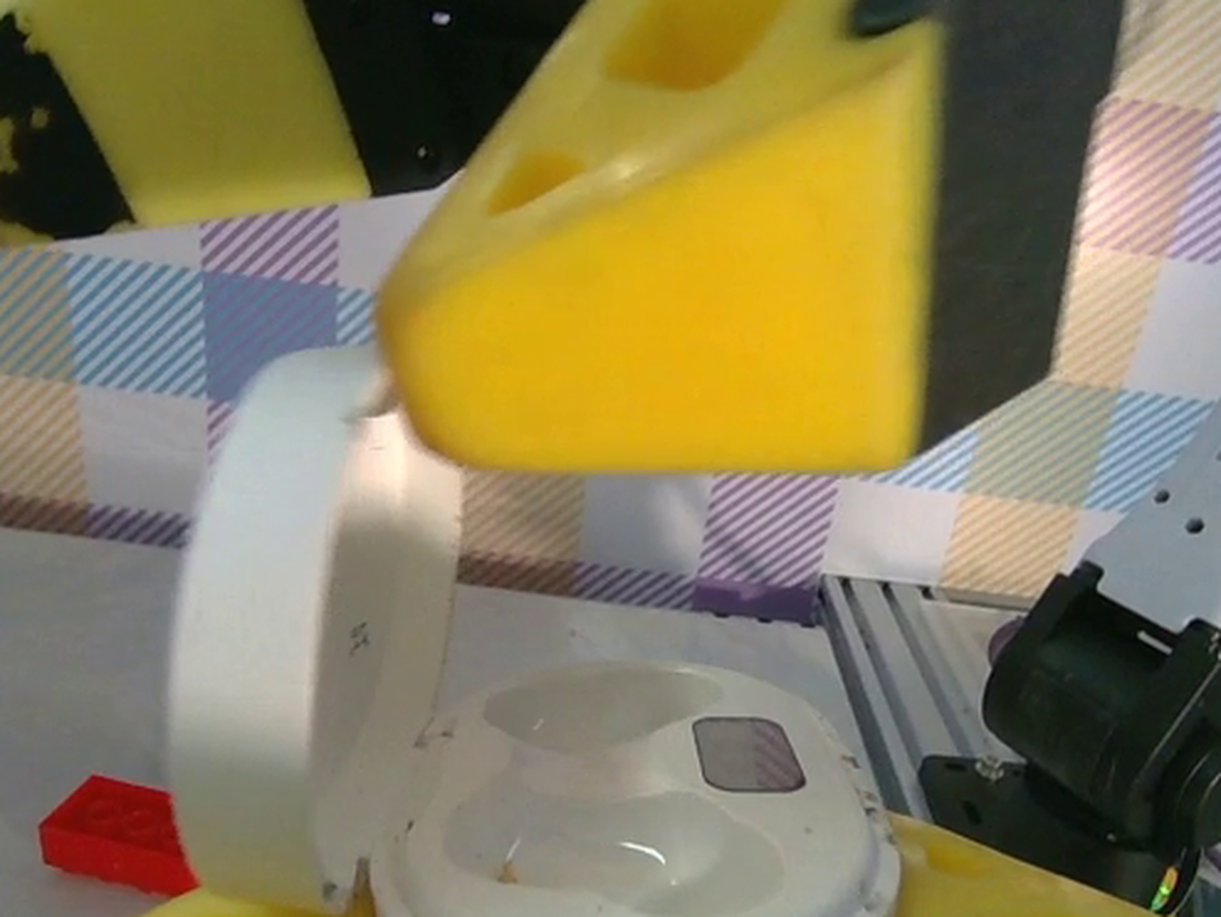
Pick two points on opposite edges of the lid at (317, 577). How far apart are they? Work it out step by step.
Actual span ~ 3.8 cm
Edge pixels: (263, 899), (357, 346)
Span in the image = sqrt((357 - 263)**2 + (899 - 346)**2) = 561 px
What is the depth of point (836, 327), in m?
0.063
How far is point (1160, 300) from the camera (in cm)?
63.0
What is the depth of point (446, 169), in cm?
16.6
